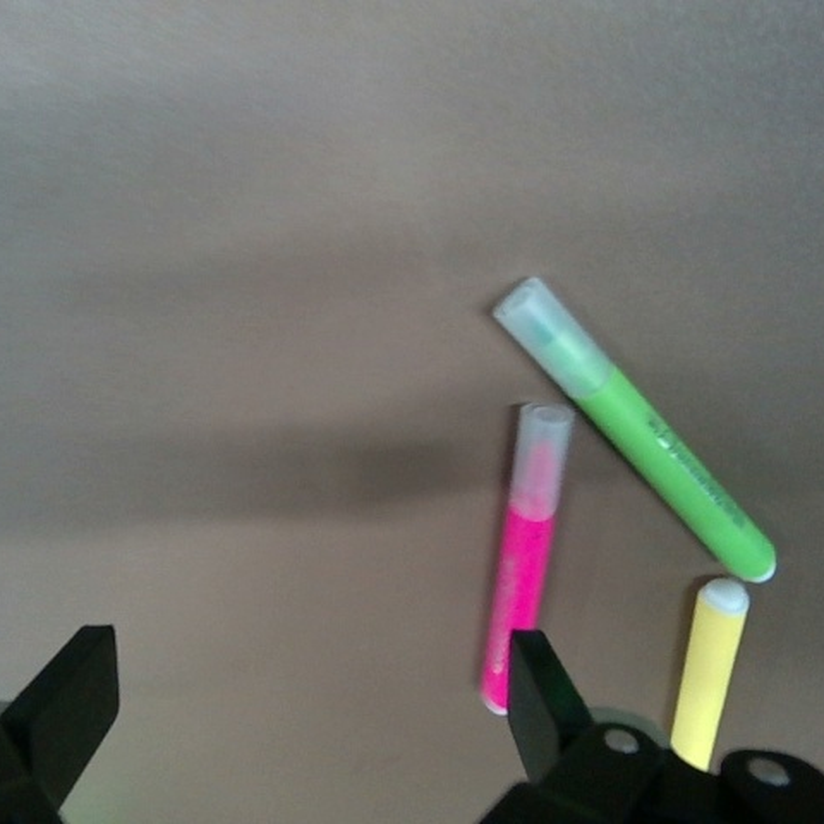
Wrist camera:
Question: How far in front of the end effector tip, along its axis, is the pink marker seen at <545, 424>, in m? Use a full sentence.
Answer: The fingertips would draw even with the pink marker seen at <545, 424> after a forward move of 0.047 metres.

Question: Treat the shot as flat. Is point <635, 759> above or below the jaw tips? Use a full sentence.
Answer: In the shot, point <635, 759> is below the jaw tips.

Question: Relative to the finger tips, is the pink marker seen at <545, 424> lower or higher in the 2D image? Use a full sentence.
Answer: In the 2D image, the pink marker seen at <545, 424> appears higher than the finger tips.

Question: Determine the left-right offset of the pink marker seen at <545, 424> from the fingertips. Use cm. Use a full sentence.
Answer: Taken left-right from the claw, the pink marker seen at <545, 424> is located 7.0 centimetres to the right.

